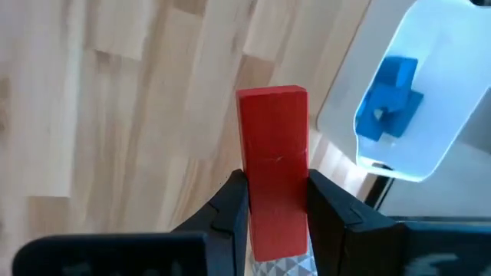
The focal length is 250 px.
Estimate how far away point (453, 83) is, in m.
0.299
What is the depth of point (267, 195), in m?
0.097
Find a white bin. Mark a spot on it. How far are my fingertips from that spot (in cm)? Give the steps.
Where the fingertips would meet: pixel (274, 180), depth ≈ 10.9 cm
White bin: pixel (435, 31), depth ≈ 31.0 cm
Ahead = object depth − fingertip depth = 31.0 − 10.9 = 20.1 cm
Right of the fingertips ≈ 22.2 cm
Down from the fingertips ≈ -15.4 cm
Total distance = √(ahead² + right² + down²) = √(20.1² + 22.2² + (-15.4)²) = 33.7 cm
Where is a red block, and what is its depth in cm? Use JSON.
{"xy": [273, 106], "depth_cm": 8.7}
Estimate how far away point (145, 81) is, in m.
0.224
